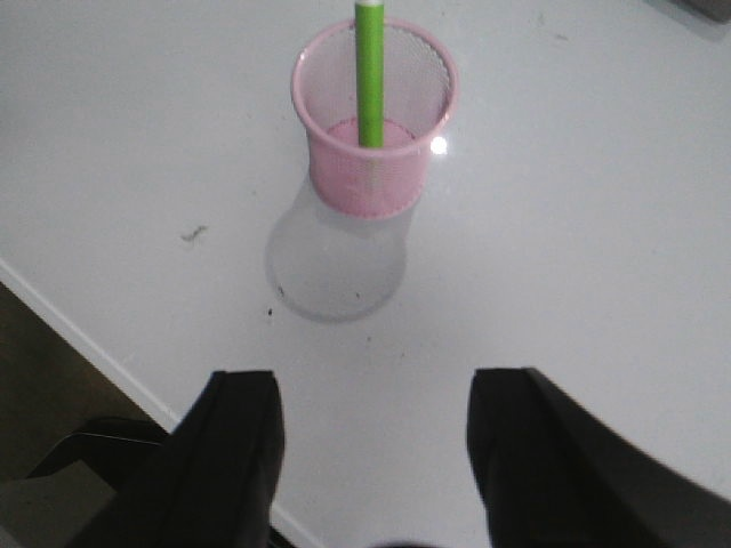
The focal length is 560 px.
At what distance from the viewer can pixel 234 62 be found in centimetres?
41.8

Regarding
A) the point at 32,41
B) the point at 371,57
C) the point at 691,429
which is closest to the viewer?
the point at 371,57

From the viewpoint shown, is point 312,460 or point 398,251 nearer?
point 312,460

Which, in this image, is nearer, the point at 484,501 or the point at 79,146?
the point at 484,501

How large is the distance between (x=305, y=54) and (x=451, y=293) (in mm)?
171

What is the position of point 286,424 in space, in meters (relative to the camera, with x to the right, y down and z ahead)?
(-0.045, 0.097, 0.334)

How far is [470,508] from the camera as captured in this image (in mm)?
323

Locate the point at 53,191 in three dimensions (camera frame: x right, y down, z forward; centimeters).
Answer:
(-20.5, -4.6, 37.7)

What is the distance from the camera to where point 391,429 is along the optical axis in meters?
0.34

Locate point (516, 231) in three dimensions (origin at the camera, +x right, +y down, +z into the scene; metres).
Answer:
(0.105, -0.020, 0.381)

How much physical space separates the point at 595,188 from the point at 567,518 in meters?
0.35

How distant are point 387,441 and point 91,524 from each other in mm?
273

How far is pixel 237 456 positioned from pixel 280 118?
1.130ft

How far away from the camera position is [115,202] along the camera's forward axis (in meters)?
0.38

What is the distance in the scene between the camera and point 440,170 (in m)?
0.39

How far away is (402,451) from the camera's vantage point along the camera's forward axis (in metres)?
0.33

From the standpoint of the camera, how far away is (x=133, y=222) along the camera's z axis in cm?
37.2

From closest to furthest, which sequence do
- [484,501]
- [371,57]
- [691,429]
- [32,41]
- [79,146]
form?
[484,501] < [371,57] < [691,429] < [79,146] < [32,41]

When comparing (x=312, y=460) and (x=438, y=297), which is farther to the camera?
(x=438, y=297)

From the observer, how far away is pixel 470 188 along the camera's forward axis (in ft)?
1.28

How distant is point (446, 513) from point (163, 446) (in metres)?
0.27

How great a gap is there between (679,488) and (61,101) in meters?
0.44

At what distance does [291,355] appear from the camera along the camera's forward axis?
0.35 meters
